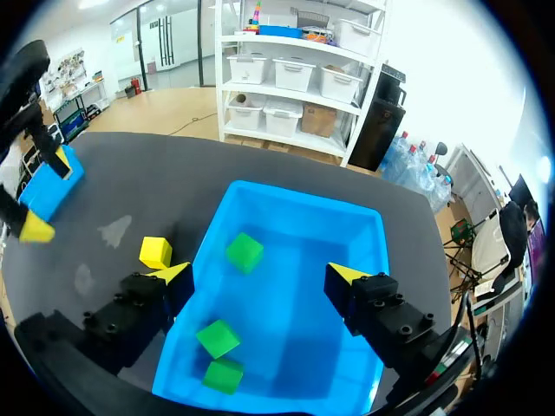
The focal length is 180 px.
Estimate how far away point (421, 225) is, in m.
0.26
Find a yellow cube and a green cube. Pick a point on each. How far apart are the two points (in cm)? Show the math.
Yellow cube: pixel (154, 255), depth ≈ 17.1 cm
Green cube: pixel (245, 250), depth ≈ 18.2 cm
Gap in the image plane ≈ 10.4 cm
Depth gap = 18.2 − 17.1 = 1.1 cm
Total distance = √(gap in the image plane² + depth gap²) = √(10.4² + 1.1²) = 10.5 cm
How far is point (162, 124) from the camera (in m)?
1.76
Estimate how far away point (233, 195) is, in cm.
18.1
